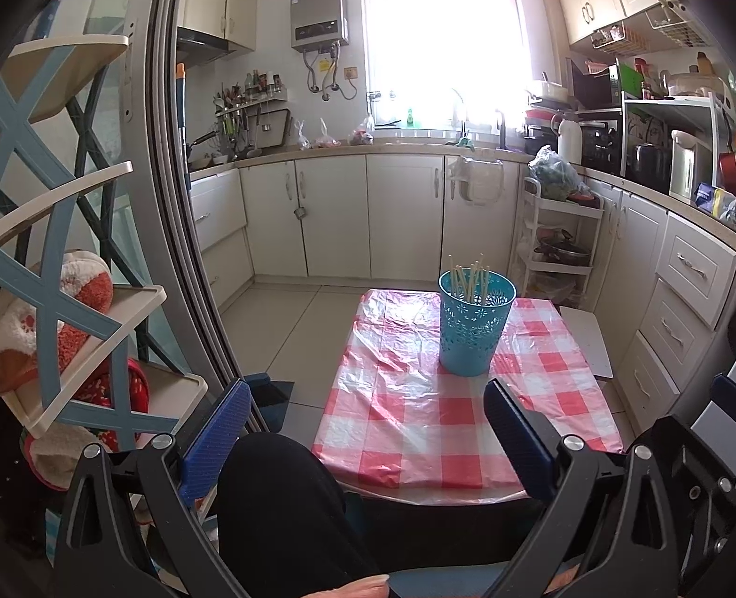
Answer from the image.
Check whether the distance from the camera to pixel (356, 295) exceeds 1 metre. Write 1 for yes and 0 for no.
1
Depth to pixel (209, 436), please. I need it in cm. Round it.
8 centimetres or so.
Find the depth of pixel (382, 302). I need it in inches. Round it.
It's roughly 28 inches from the lens.
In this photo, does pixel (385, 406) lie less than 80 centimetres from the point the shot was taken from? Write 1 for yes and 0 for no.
1
